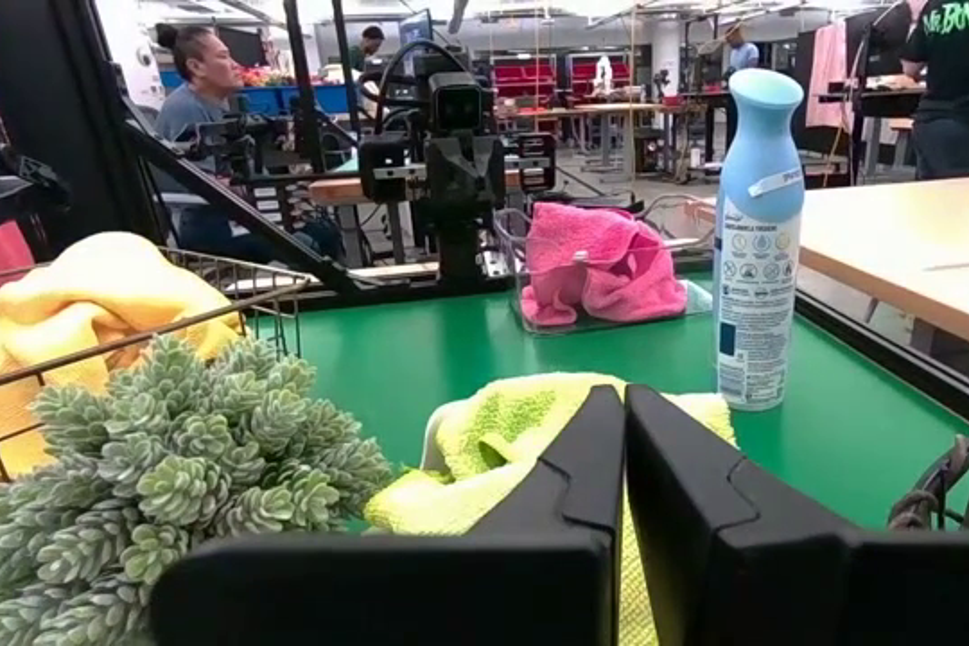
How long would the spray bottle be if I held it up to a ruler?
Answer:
9.8 inches.
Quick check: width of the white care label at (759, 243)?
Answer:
2.1 inches.
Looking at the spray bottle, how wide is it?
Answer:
2.2 inches.
